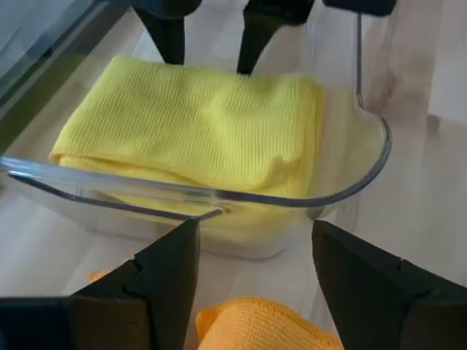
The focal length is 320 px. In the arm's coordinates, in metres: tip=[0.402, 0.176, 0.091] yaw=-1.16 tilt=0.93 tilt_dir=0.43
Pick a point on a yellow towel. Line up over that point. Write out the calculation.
Yellow towel: at (196, 126)
Going straight down, the gripper lands at: (250, 289)
Offset right in the image ≈ -0.029 m
Offset up in the image ≈ 0.076 m
Image right, in the arm's axes = (cos(yaw), sin(yaw)) = (cos(-1.16), sin(-1.16)) = (0.399, -0.917)
Image up, in the arm's axes = (-sin(yaw), cos(yaw)) = (0.917, 0.399)
Move = offset right · image right + offset up · image up = -0.029 · (0.399, -0.917) + 0.076 · (0.917, 0.399) = (0.058, 0.057) m
New position = tip + move = (0.402, 0.176) + (0.058, 0.057) = (0.460, 0.233) m
Length of the move = √(0.058² + 0.057²) = 0.081 m
Lined up before moving (within 0.02 m)? 0.081 ≥ 0.02, so no
